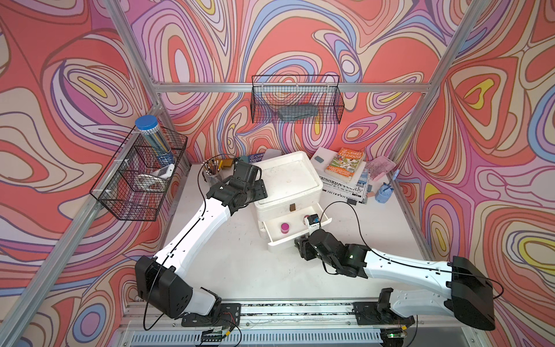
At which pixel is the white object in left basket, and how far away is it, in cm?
(156, 180), 72.1 cm
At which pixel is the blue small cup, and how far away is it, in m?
(383, 191), 1.002 m
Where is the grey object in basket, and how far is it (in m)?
(301, 110), 1.019 m
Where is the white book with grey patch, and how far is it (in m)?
(321, 159), 1.117 m
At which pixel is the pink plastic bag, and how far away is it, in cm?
(377, 167), 119.3 cm
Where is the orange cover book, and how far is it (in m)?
(344, 164), 1.050 m
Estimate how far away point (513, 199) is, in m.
0.604
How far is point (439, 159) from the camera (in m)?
0.880
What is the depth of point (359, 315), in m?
0.741
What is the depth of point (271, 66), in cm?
87.3
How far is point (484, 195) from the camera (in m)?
0.692
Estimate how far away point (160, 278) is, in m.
0.396
